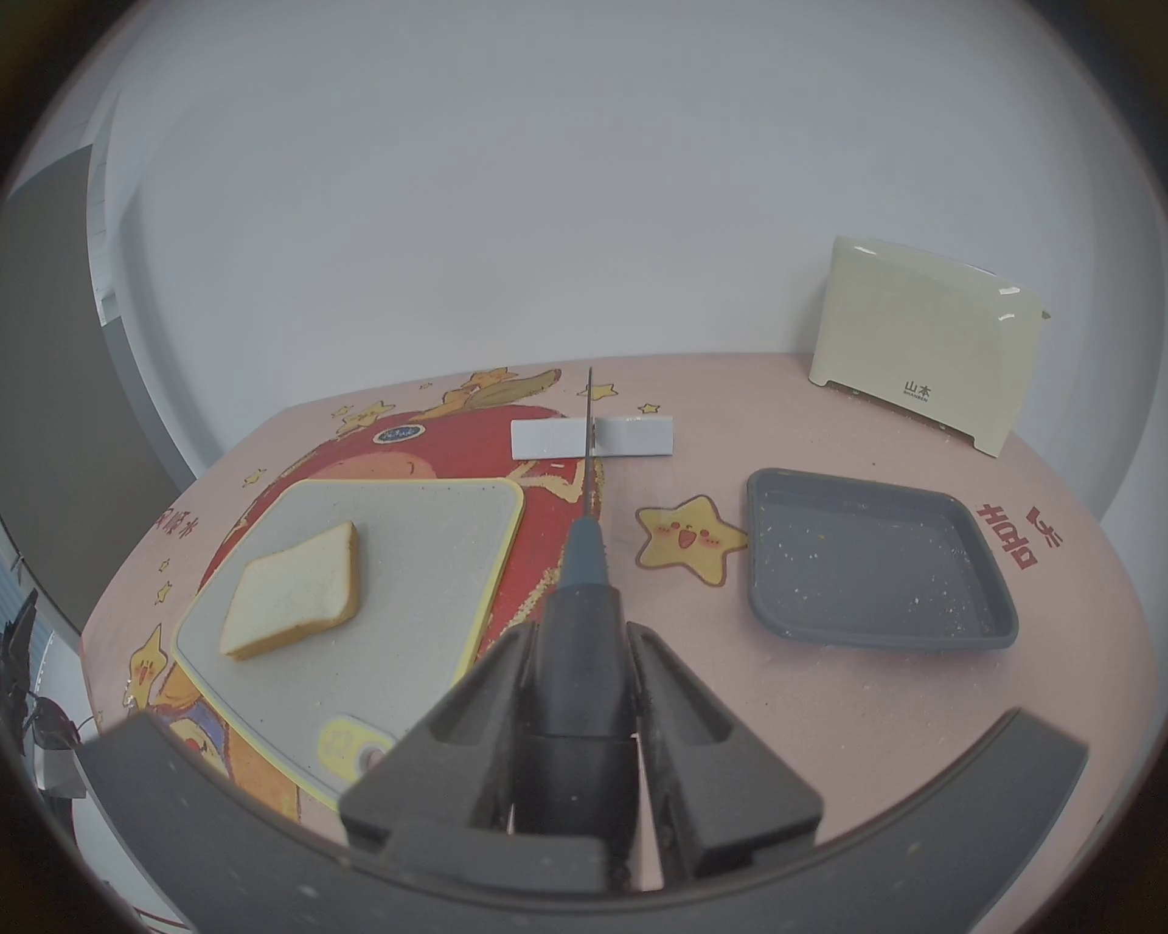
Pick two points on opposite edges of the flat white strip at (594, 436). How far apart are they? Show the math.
Real span ≈ 11.1 cm
Opposite edges: (511, 439), (672, 435)
Span in the image = √((672 − 511)² + (439 − 435)²) = 161 px
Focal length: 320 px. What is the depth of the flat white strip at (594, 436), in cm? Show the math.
Depth = focal length × real span ÷ span in the image = 320 × 11.1 ÷ 161 = 22.1 cm
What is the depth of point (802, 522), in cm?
14.6
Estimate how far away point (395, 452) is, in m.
0.263
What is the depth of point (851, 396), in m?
0.252
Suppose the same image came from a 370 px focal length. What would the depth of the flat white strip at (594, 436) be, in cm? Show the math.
Depth = focal length × real span ÷ span in the image = 370 × 11.1 ÷ 161 = 25.5 cm
